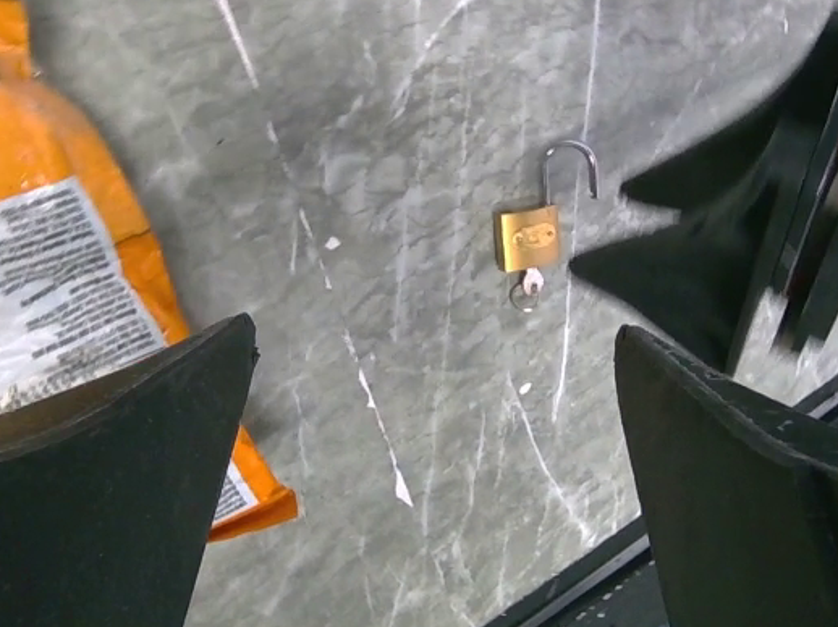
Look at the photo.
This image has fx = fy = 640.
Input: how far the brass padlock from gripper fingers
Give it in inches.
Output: 7.6 inches
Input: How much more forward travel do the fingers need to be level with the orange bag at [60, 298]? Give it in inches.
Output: 1.9 inches
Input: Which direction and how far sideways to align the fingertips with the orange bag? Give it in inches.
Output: Left: 5.3 inches
